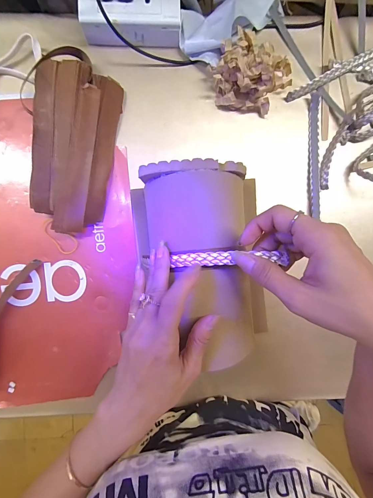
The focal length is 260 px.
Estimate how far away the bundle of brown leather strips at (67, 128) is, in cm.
32.4
